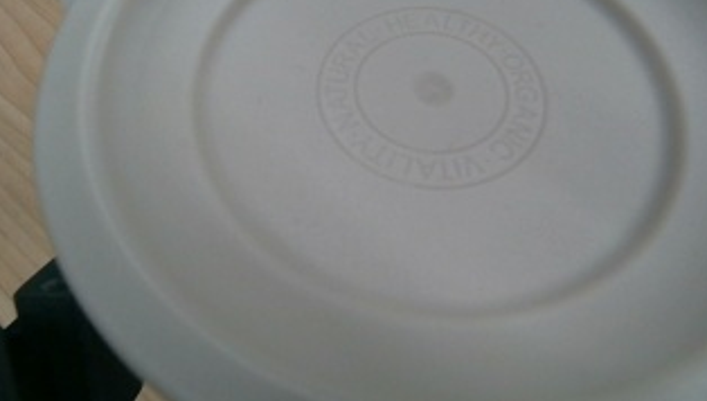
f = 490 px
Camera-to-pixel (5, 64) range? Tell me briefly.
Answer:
Approximately 237 mm.
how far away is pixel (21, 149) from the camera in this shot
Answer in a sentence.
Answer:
The depth is 211 mm.
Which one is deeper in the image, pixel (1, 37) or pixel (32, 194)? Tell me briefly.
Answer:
Pixel (1, 37), by depth.
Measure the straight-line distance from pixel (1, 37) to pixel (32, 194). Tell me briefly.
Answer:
roughly 106 mm
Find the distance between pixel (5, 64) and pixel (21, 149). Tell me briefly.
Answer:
About 59 mm.
